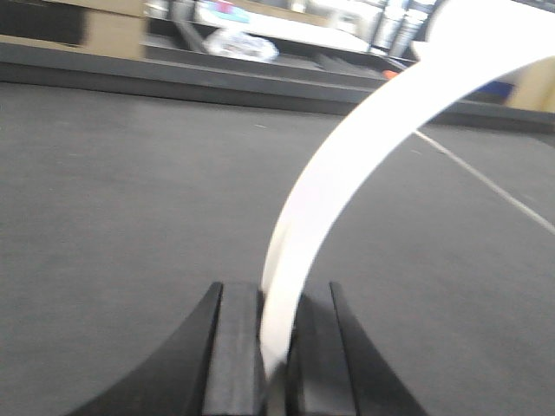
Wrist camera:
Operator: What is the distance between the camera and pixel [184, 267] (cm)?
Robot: ~52.2cm
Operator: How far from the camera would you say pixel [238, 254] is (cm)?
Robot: ~56.5cm
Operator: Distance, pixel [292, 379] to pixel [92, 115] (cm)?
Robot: ~82.5cm
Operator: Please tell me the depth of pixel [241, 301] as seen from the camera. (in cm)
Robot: ~10.9cm
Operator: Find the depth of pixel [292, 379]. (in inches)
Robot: ~3.4in
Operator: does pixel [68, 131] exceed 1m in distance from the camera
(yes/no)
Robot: no
